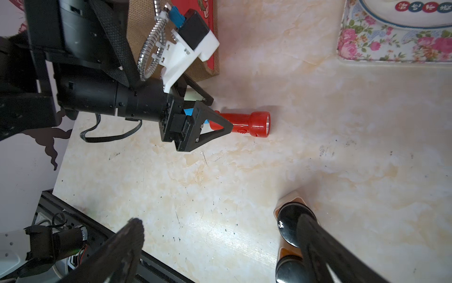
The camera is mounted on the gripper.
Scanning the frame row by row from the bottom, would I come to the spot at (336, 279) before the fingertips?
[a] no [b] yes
[b]
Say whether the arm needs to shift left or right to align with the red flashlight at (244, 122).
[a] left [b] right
[b]
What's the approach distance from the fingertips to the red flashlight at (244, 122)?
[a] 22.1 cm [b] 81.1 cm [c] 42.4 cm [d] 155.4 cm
[a]
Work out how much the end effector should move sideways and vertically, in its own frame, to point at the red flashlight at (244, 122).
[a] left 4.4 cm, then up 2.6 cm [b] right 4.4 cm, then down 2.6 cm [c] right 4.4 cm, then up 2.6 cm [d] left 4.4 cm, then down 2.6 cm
[b]
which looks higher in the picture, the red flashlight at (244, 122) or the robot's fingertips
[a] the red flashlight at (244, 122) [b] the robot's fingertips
[a]
